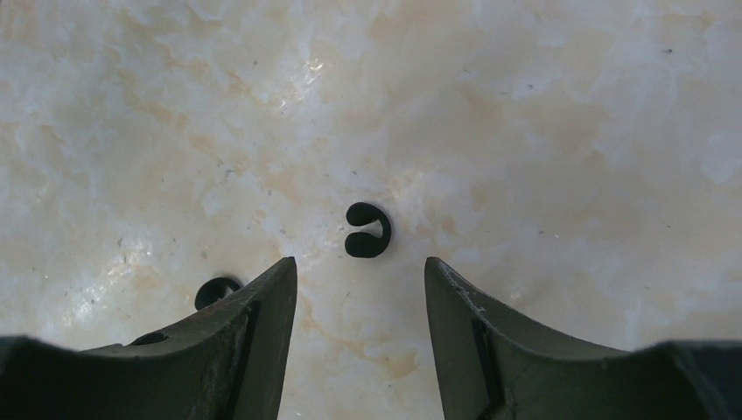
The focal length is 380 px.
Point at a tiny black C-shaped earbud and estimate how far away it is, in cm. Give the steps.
Pixel: (364, 245)
Edges: (367, 257), (370, 204)
Size in pixels = √((370 − 367)² + (257 − 204)²) = 53 px
True size ≈ 2.6 cm
Depth = focal length × true size ÷ size in pixels = 380 × 2.6 ÷ 53 = 18.6 cm
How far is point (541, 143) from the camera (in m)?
0.171
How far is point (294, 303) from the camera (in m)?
0.141
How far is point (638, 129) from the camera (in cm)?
16.1
